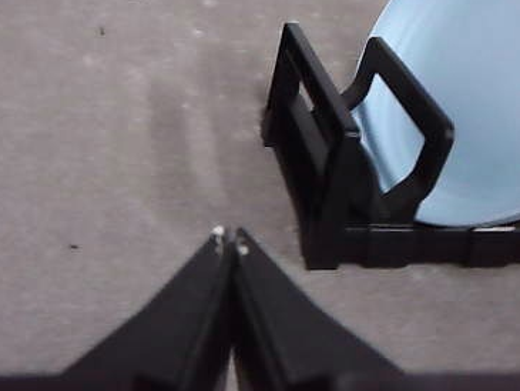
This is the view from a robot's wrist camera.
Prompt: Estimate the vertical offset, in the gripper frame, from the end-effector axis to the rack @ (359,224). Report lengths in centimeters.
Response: down: 8.6 centimeters

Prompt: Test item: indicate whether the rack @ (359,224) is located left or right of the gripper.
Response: right

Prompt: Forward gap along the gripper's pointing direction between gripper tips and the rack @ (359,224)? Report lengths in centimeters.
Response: approximately 16.1 centimeters

